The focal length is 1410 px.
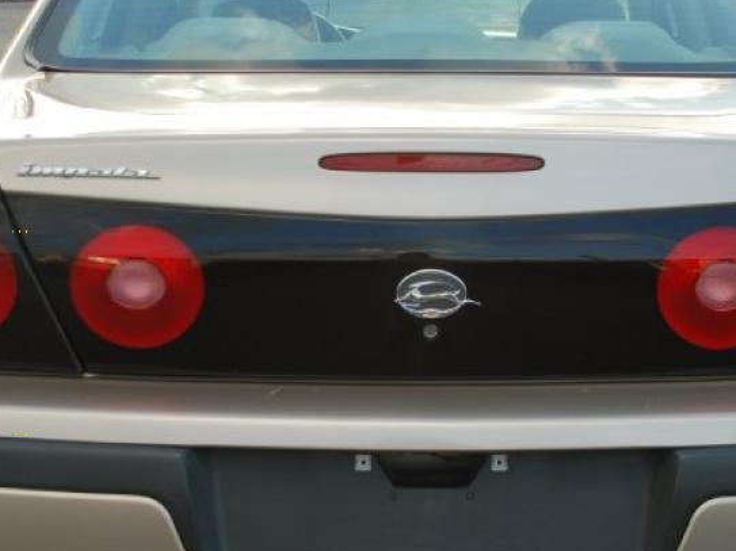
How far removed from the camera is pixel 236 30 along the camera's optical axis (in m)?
2.76

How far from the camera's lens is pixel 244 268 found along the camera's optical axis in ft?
6.71

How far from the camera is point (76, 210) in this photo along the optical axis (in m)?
2.07

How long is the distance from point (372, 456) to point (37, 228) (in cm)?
59

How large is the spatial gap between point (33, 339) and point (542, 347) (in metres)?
0.76

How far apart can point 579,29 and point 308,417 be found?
43.7 inches

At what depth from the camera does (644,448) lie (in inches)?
79.2

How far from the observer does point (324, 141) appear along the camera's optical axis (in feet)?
6.77

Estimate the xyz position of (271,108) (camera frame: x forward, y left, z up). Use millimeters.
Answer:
(2235, 151, 263)

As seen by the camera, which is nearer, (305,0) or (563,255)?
(563,255)

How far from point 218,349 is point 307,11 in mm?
1017

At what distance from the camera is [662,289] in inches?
80.6

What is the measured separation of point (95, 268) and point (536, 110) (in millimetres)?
720

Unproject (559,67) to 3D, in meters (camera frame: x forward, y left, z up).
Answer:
(2.57, -0.35, 0.38)

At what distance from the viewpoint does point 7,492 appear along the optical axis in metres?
2.05

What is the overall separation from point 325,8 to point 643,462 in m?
1.28

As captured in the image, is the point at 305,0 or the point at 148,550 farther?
the point at 305,0

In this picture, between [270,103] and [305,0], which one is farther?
[305,0]

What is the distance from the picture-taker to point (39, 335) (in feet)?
6.96

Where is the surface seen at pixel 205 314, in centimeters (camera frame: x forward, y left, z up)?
(208, 24, -6)

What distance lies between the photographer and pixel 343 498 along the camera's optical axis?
2051 millimetres
